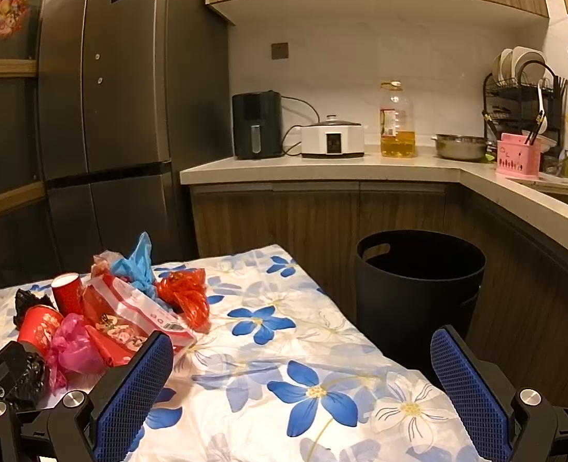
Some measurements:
(1) What's the depth of pixel (331,55) in this frame in centimetres? Round it. Answer in a sentence.
Solution: Measured from the camera, pixel (331,55) is 139 centimetres away.
(2) How far away from the viewer does pixel (406,98) sit in centimetres? Round it. Answer in a sentence.
Solution: Pixel (406,98) has a depth from the camera of 121 centimetres.
(3) Along the viewing direction, how far away is pixel (351,271) in centimetres? Round it. Answer in a sentence.
Solution: The camera sees pixel (351,271) at a depth of 111 centimetres.
(4) checking depth order, pixel (315,400) or pixel (500,124) nearer the camera? Answer in a sentence.
Solution: Measured from the camera, the closer of pixel (315,400) and pixel (500,124) is pixel (315,400).
(5) How much is the distance from pixel (469,453) to pixel (315,400) in centimetres? Round it. Answer in a sentence.
Solution: Between pixel (469,453) and pixel (315,400), the distance is 17 centimetres.
(6) Guess how far pixel (375,377) is from the lens. [centimetres] Round it. Answer in a sentence.
Solution: The depth of pixel (375,377) is 33 centimetres.
(7) Between pixel (406,98) and pixel (500,124), how far is it in centimetres? Round it. Answer in a sentence.
Solution: Measured point to point, pixel (500,124) and pixel (406,98) are 55 centimetres apart.
